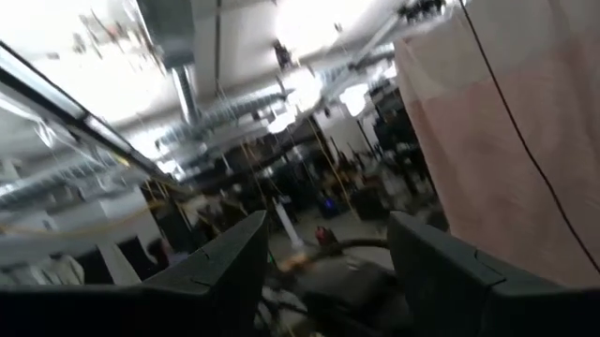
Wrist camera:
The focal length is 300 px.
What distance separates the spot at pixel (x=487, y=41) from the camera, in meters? 1.364 m
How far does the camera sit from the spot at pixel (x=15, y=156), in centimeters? 371.0 cm
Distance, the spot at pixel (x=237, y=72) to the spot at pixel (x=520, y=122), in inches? 143.4 in
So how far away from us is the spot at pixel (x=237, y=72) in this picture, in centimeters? 426.4 cm
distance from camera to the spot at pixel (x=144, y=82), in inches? 130.0 in
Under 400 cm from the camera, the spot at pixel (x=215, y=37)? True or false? True
